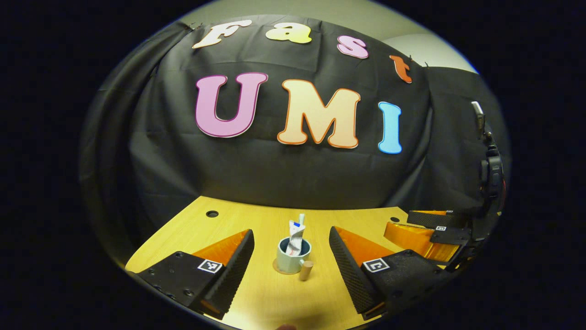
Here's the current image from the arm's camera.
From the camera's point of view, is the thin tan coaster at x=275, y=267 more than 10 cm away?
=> Yes
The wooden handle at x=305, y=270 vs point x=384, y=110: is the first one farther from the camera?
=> No
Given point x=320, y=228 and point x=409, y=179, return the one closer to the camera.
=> Point x=320, y=228
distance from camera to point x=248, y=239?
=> About 11.8 cm
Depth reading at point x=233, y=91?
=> About 46.5 cm
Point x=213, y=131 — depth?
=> About 50.3 cm
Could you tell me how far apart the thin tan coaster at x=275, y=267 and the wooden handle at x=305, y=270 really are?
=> About 11.3 cm
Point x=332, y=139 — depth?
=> About 56.6 cm
